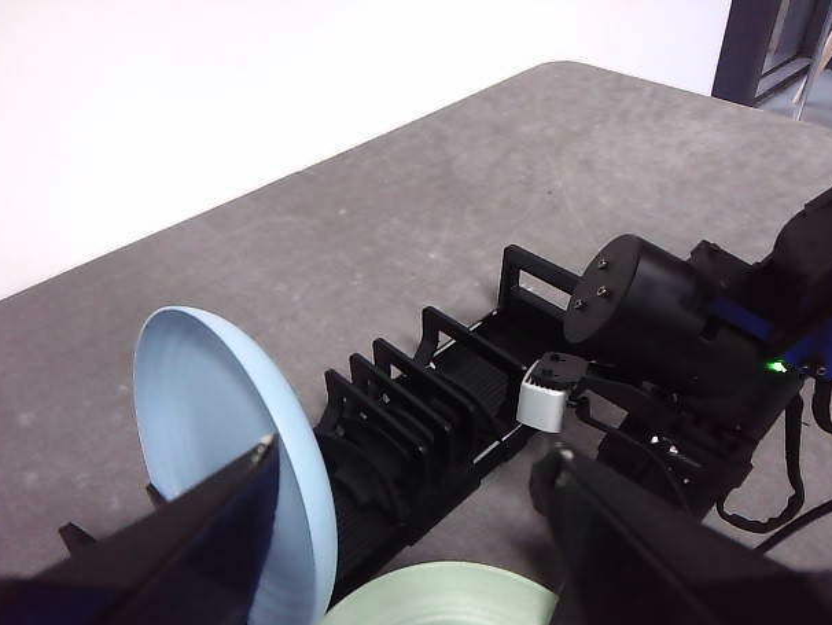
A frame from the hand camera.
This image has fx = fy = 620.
Advance the TCP 500 millimetres along its approach direction: would it remain short of the blue plate located at (213, 394)?
no

Advance the TCP 300 millimetres along its approach direction: would it remain short of the green plate located at (445, 610)?
no

Relative to the gripper, how far over to the left or right is the blue plate located at (213, 394)? Tell me briefly.
122 millimetres left, more or less.

